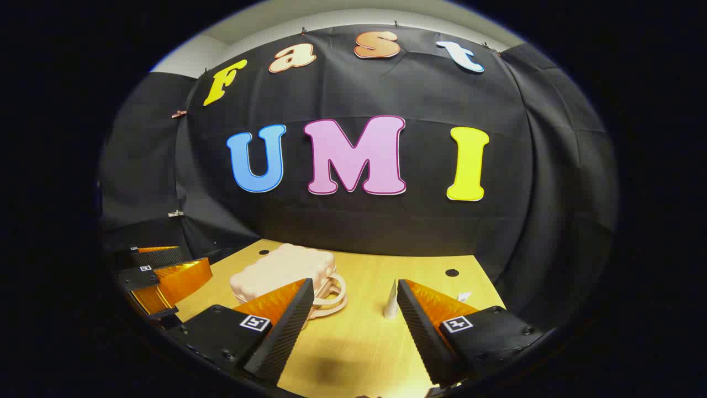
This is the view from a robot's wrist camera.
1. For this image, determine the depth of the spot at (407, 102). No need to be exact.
0.49 m
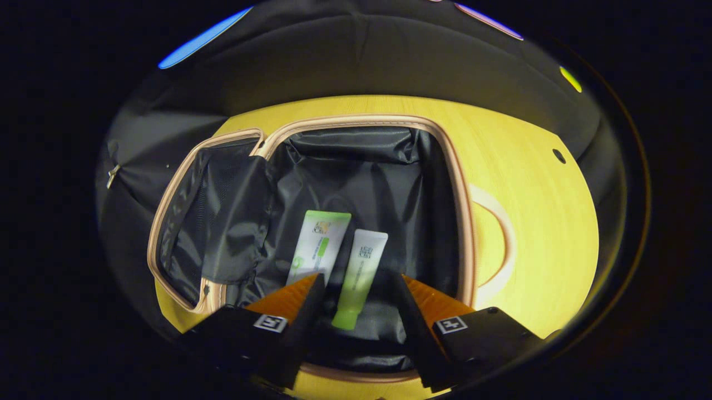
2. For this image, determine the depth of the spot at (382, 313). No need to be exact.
0.15 m
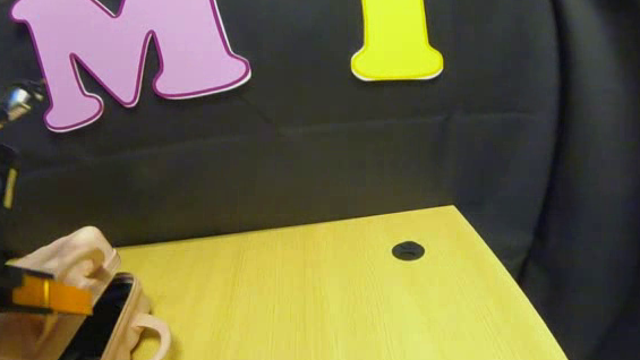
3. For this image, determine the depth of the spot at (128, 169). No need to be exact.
0.57 m
